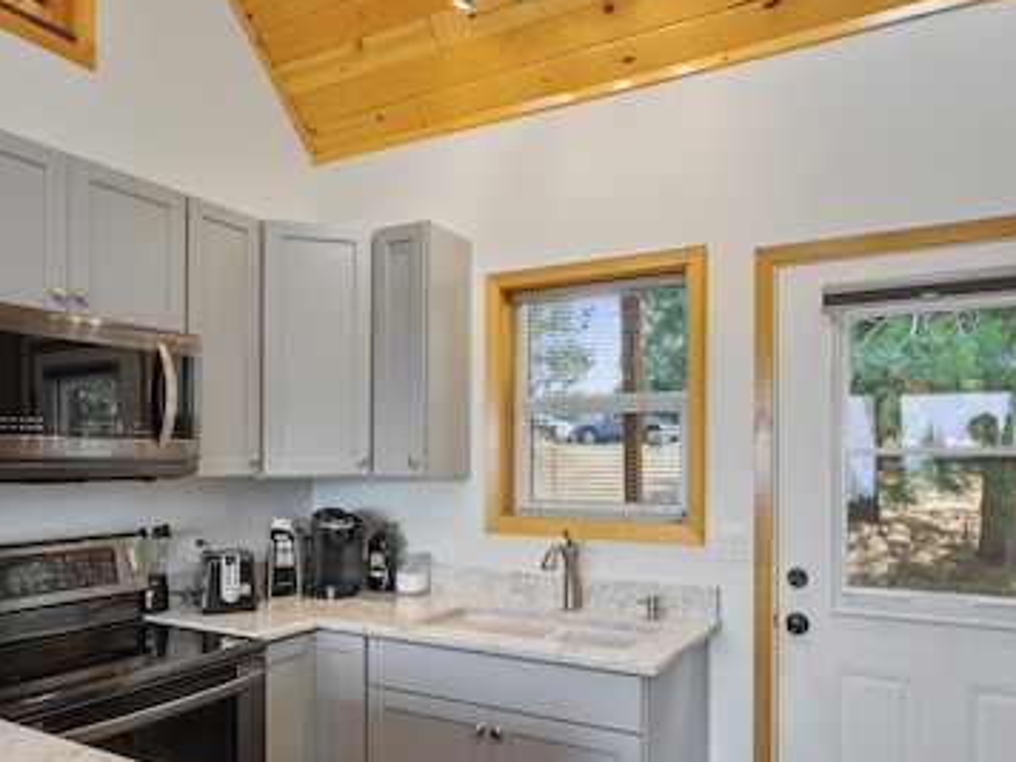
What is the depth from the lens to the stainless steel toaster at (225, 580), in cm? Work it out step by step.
Opposite edges: (229, 547), (229, 613)
Real span across the line of sight ~ 21.7 cm
Span in the image = 613 - 547 = 66 px
Focal length ~ 790 px
Depth = focal length * real span / span in the image = 790 * 21.7 / 66 = 259.7 cm
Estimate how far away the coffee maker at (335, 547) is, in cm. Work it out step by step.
Opposite edges: (338, 507), (332, 597)
Real span across the line of sight ~ 34.1 cm
Span in the image = sqrt((338 - 332)**2 + (597 - 507)**2) = 90 px
Depth = focal length * real span / span in the image = 790 * 34.1 / 90 = 299.3 cm
